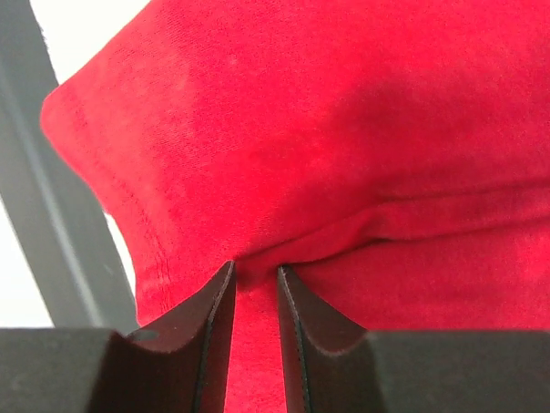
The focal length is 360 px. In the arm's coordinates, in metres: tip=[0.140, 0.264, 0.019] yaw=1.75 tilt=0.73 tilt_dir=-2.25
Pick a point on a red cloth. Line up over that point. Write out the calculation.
Red cloth: at (356, 141)
Going straight down, the gripper lands at: (255, 268)
Error right in the picture ≈ 0.036 m
Error up in the picture ≈ 0.053 m
Picture right, in the arm's axes = (cos(yaw), sin(yaw)) = (cos(1.75), sin(1.75)) = (-0.178, 0.984)
Picture up, in the arm's axes = (-sin(yaw), cos(yaw)) = (-0.984, -0.178)
Move = error right · picture right + error up · picture up = 0.036 · (-0.178, 0.984) + 0.053 · (-0.984, -0.178) = (-0.059, 0.026) m
Target = tip + move = (0.140, 0.264) + (-0.059, 0.026) = (0.081, 0.290) m
Distance to move = √((-0.059)² + 0.026²) = 0.064 m
Lined up already (within 0.02 m)? 0.064 ≥ 0.02, so no
